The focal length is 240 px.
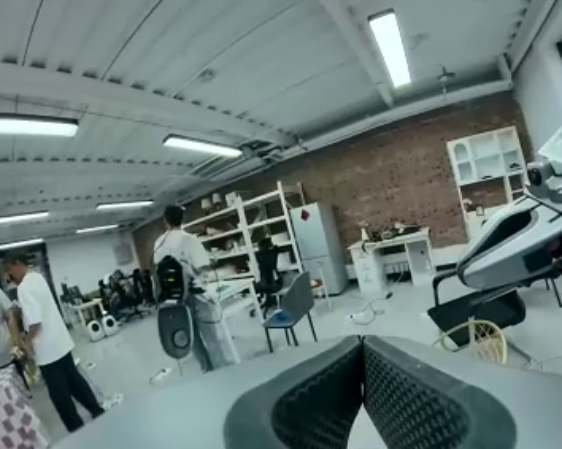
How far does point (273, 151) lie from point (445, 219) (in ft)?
11.391

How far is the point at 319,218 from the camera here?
411.5 centimetres

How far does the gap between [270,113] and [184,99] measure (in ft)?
4.488

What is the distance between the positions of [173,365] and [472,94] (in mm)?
6110

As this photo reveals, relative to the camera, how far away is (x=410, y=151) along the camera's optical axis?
12.010 ft

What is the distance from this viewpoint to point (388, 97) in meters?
3.207

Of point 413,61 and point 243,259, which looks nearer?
point 413,61

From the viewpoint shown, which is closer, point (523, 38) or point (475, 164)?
point (523, 38)

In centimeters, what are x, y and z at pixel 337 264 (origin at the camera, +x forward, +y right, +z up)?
(430.3, 100.9, -74.1)

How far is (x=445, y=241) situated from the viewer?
11.485 feet

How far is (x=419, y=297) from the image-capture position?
2.913 metres

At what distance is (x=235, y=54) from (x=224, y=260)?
4429 mm

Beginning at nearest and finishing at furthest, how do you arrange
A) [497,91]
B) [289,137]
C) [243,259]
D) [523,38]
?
[523,38]
[497,91]
[289,137]
[243,259]

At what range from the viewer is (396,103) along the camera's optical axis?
11.640 feet

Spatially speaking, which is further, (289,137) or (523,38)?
(289,137)

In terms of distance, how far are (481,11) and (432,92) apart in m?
1.797

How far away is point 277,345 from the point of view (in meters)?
2.926

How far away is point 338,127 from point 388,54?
2.538m

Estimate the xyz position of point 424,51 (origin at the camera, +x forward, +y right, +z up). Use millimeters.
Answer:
(2330, 1721, 2344)

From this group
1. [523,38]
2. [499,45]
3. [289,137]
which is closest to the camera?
[523,38]

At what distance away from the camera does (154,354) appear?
356.9 cm

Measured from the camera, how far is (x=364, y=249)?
3774 millimetres

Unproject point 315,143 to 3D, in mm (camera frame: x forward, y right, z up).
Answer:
(4272, 577, 1493)
